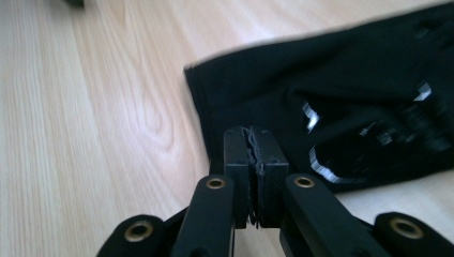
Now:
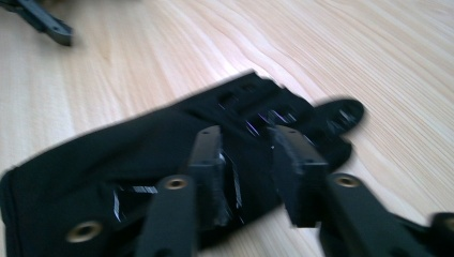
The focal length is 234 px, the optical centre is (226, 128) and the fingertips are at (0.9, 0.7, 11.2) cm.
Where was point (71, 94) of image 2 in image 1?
[84, 60]
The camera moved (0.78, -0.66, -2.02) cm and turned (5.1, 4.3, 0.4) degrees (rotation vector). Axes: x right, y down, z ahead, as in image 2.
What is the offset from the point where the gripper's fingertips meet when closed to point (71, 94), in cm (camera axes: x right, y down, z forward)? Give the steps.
In image 1: (84, 60)
Lens distortion: small
Without the rotation = (84, 60) rotated by (-5.1, -4.3, -0.4) degrees = (62, 80)
Parallax in y = 80 - 94 = -14 px
Pixels from centre = 80 - 128 = -48 px
Depth = (focal length * move down - pixels from centre * move ahead) / parallax = (234 * (-0.66) - (-48) * (-2.02)) / (-14) = (-154.44 - 96.96) / (-14) = -251.4 / (-14) = 18.0 cm
Right of the camera = (x - centre x) * depth / focal length = (71 - 226) * 18.0 / 234 = -11.9 cm
Down from the camera = (y - centre y) * depth / focal length = (94 - 128) * 18.0 / 234 = -2.6 cm
Offset = (right, down, depth) - fingertips = (-11.9, -2.6, 18.0) - (0.9, 0.7, 11.2) = (-12.8, -3.3, 6.8) cm
Between the fingers? no
